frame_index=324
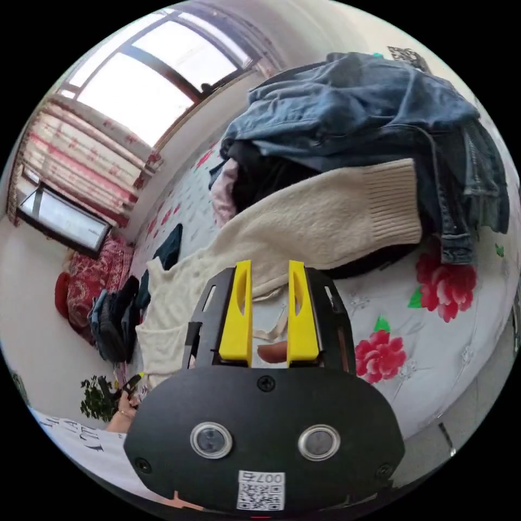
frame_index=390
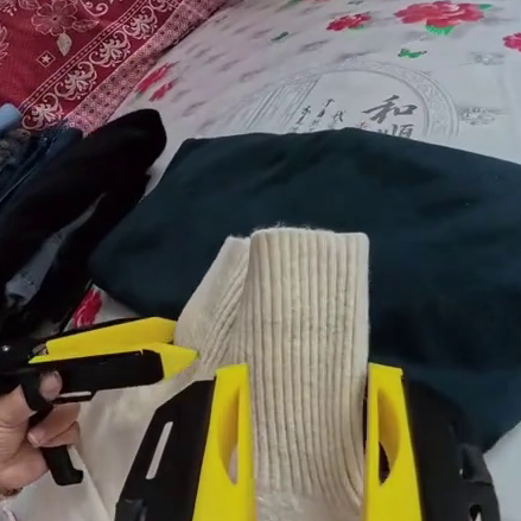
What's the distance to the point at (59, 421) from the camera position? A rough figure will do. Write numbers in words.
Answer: Seven inches
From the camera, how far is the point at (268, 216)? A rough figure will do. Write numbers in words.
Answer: Ten inches
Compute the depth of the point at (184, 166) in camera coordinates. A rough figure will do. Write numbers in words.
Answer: Fifteen inches
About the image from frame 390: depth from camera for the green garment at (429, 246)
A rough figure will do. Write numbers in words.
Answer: Seven inches
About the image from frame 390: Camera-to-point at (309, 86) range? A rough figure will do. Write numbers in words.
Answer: Sixteen inches
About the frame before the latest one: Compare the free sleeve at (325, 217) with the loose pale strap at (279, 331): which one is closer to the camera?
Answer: The free sleeve
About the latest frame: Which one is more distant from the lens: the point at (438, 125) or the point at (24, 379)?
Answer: The point at (438, 125)
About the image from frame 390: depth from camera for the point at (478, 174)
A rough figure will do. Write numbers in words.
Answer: Eight inches
